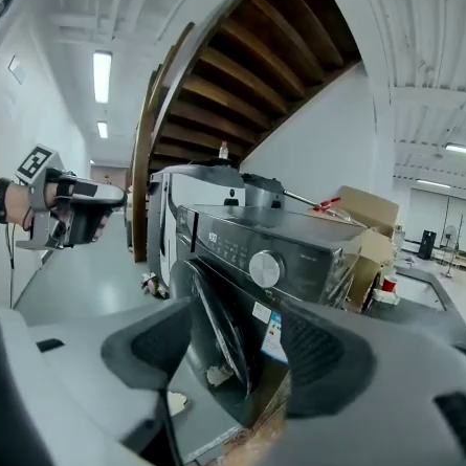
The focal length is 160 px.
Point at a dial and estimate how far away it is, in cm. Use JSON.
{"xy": [267, 267], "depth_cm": 26.7}
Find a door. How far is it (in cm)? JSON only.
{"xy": [215, 331], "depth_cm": 31.0}
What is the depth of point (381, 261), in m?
0.533
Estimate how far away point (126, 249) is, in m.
2.025
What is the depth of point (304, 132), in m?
1.564
